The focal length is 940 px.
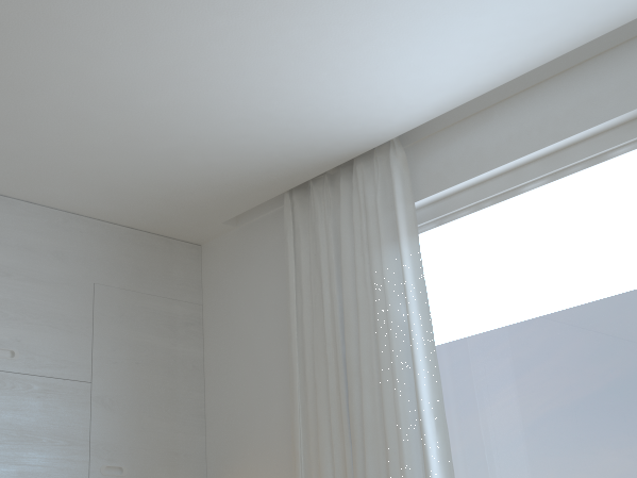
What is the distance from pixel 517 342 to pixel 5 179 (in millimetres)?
2062

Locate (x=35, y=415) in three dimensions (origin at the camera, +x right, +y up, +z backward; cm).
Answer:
(-111, -69, -367)

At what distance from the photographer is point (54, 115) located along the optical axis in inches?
128

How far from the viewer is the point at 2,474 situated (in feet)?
11.5

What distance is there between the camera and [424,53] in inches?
121

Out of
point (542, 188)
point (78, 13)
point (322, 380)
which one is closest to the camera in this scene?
point (78, 13)

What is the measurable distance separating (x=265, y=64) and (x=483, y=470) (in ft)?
5.08

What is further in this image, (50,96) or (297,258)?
(297,258)

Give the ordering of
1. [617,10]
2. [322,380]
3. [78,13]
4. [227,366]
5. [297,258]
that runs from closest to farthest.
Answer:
1. [78,13]
2. [617,10]
3. [322,380]
4. [297,258]
5. [227,366]

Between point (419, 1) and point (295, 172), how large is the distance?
122 centimetres

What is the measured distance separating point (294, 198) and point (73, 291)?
102cm

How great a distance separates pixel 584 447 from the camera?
305 cm

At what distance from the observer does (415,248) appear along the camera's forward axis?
354 centimetres

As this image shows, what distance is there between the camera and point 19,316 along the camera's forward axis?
374 centimetres

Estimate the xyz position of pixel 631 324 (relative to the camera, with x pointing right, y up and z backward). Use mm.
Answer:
(959, -259, -3014)

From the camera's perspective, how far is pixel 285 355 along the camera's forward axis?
3.97m

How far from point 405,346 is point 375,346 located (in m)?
0.12

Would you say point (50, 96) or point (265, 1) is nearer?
point (265, 1)

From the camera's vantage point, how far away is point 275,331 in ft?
13.3

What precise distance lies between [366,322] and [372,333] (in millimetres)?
54

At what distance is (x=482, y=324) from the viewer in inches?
134

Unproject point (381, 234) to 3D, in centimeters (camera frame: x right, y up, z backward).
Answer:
(24, 2, -361)

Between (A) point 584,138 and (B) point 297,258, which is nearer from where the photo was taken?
(A) point 584,138
